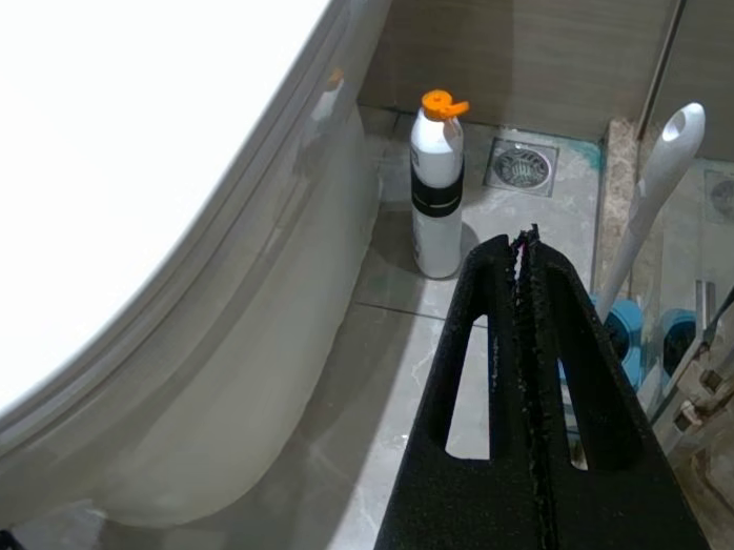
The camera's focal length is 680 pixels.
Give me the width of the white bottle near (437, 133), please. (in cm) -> 5.6 centimeters.
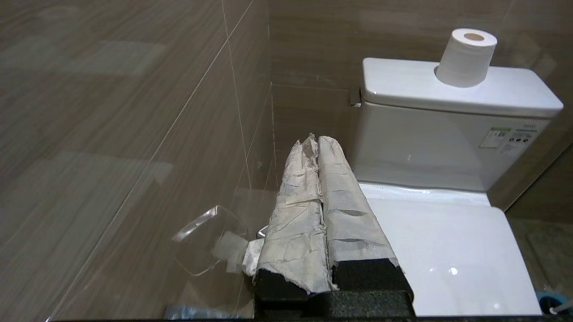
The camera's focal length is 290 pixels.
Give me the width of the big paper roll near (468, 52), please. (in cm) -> 10.3 centimeters.
